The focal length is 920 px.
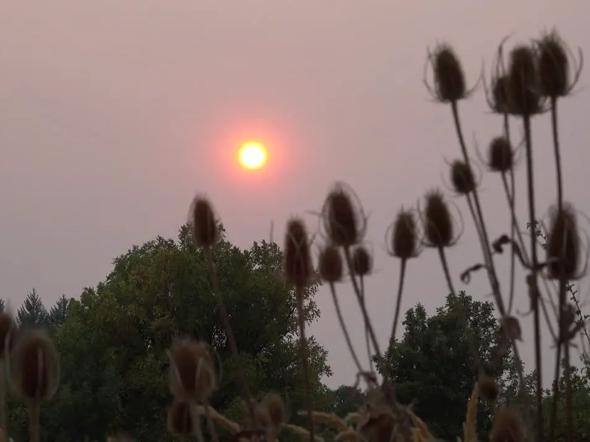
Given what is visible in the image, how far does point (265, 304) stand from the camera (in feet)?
109

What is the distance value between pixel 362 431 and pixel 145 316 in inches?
1249

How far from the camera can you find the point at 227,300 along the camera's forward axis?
31914 mm

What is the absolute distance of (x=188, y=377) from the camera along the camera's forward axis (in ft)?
6.64

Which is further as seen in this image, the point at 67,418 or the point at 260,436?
the point at 67,418

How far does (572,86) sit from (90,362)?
33.5 m

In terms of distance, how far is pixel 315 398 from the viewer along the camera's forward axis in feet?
101

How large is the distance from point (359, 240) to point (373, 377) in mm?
382

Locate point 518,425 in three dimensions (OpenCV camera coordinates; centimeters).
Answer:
(52, 48, 216)

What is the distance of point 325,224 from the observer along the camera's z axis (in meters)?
2.47

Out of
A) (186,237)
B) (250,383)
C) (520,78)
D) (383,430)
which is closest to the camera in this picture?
(383,430)

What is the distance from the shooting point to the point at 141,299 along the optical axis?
3365 cm

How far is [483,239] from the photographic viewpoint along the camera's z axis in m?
2.46

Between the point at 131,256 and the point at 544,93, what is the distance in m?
43.3

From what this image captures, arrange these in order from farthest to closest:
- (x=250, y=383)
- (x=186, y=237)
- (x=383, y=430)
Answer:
1. (x=186, y=237)
2. (x=250, y=383)
3. (x=383, y=430)

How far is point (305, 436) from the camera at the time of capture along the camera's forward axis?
2513 mm

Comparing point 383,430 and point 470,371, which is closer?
point 383,430

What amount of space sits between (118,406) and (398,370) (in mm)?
15777

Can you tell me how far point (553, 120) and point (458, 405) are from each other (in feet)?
134

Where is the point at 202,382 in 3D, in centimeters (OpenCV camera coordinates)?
(-20, 35, 201)

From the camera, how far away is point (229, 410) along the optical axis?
88.4 ft

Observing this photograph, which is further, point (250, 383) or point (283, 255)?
point (250, 383)

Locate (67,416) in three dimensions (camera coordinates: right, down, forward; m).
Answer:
(-8.03, 6.92, 32.44)
